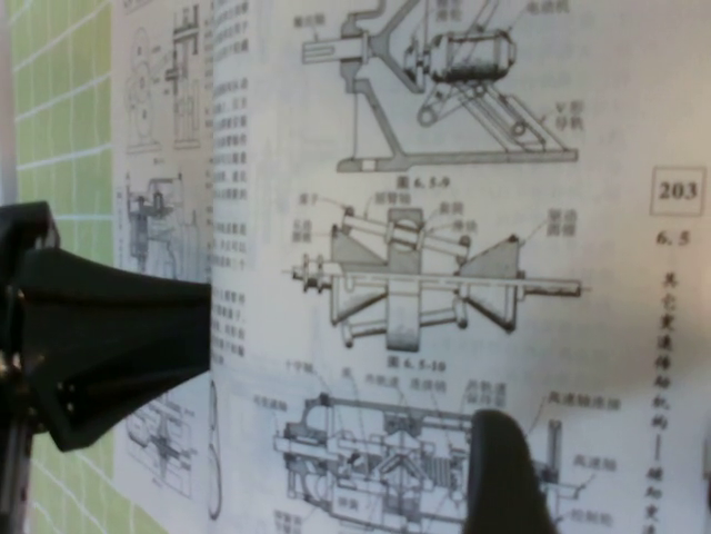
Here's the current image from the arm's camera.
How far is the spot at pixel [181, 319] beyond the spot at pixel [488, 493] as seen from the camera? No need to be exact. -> Approximately 14 centimetres.
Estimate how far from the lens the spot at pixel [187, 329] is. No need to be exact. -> 23 centimetres.
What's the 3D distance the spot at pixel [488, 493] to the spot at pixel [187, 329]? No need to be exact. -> About 16 centimetres apart.
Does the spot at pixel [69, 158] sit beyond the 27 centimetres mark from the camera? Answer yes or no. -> yes
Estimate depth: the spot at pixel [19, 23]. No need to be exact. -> Its depth is about 49 centimetres.
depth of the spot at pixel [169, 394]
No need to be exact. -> Depth: 29 centimetres.
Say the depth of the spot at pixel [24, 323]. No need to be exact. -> I'd say 23 centimetres.
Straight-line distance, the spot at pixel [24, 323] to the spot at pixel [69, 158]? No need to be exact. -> They're about 21 centimetres apart.
